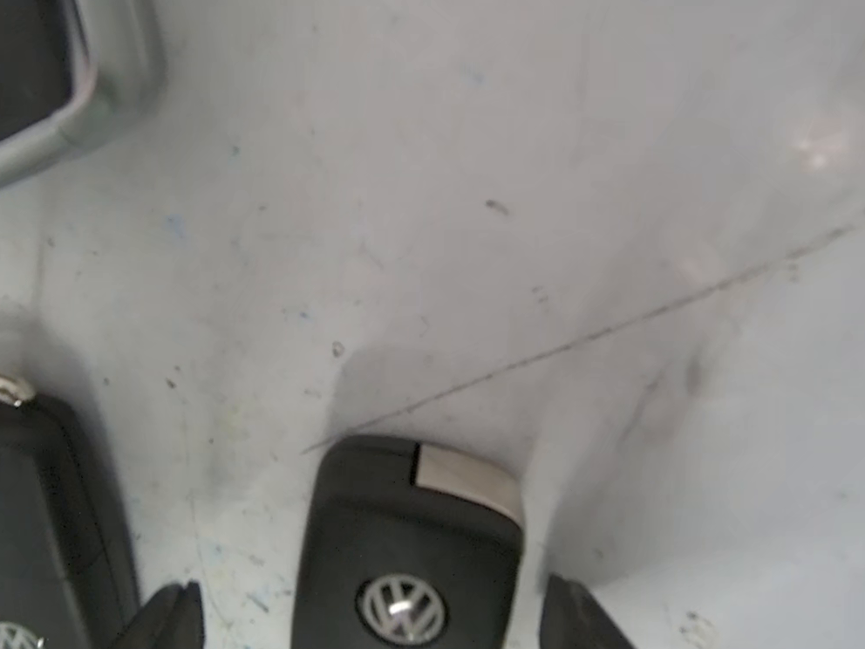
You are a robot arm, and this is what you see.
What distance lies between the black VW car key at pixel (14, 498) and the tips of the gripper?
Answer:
2.5 inches
